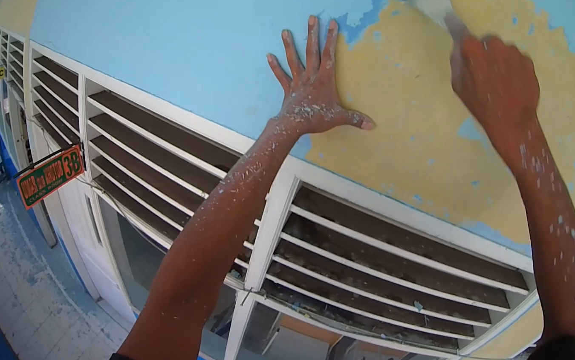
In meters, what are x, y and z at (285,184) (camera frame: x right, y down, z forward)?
(-0.005, 0.009, 0.508)

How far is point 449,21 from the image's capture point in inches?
8.69

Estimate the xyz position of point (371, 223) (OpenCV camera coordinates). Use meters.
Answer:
(0.183, 0.097, 0.552)

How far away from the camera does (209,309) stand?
0.248 metres

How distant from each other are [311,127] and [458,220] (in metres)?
0.330

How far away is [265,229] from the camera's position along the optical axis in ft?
1.930

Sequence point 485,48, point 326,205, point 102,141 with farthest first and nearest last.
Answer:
point 102,141 → point 326,205 → point 485,48

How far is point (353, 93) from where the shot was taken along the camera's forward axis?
38.4 cm

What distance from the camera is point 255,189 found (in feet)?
0.970

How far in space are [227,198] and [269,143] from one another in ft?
0.285

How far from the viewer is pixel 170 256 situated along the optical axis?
9.07 inches

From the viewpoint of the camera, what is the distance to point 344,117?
14.64 inches

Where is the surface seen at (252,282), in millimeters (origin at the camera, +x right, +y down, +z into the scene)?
(-106, 292, 707)

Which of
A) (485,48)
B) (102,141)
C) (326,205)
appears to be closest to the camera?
(485,48)

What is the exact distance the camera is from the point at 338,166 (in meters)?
0.450

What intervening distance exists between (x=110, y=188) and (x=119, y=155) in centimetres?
19.5

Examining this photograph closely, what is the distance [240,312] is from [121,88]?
798 millimetres

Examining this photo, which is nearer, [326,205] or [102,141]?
[326,205]

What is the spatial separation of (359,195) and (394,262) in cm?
25.1

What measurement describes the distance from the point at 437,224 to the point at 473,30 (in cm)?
35.0

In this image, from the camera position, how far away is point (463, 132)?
0.349m
